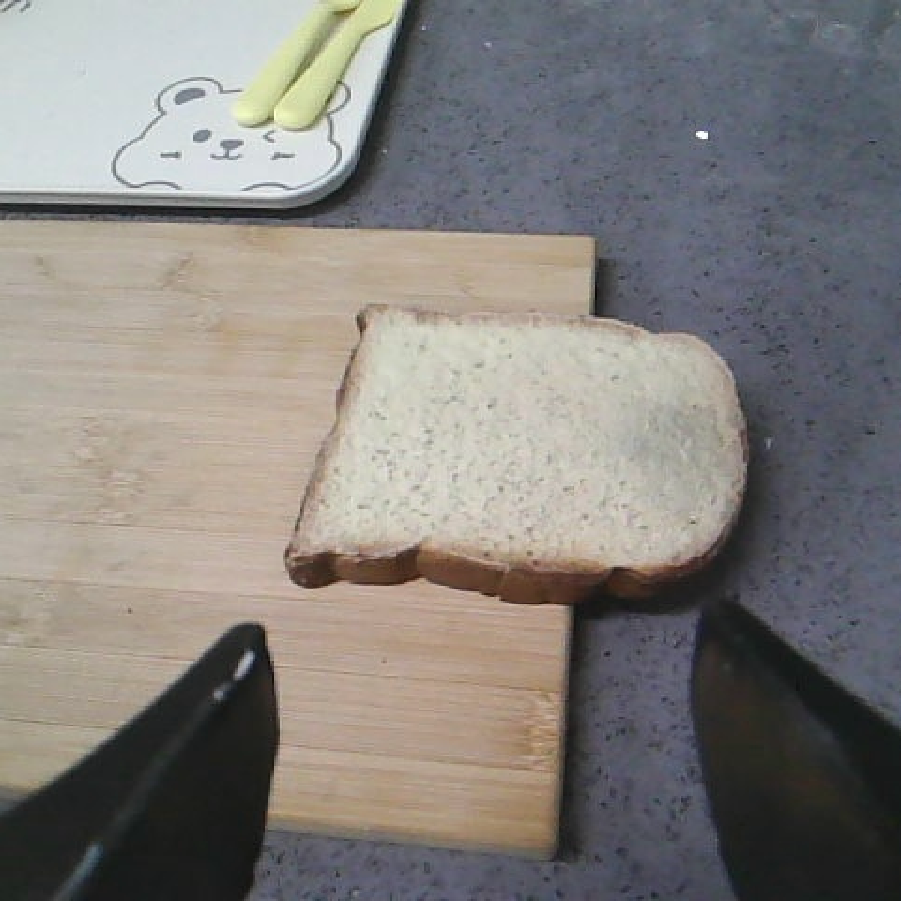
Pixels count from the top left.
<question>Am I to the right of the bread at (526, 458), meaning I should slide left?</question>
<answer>no</answer>
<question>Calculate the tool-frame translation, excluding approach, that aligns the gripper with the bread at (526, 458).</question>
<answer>Shift 1.3 cm right and 4.2 cm down.</answer>
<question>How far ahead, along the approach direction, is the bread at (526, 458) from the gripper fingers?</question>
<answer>Estimated 17.5 cm.</answer>
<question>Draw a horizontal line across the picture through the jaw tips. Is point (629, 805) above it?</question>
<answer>No.</answer>
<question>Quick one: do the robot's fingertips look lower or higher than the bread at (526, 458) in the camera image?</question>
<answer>The robot's fingertips are lower in the camera image.</answer>
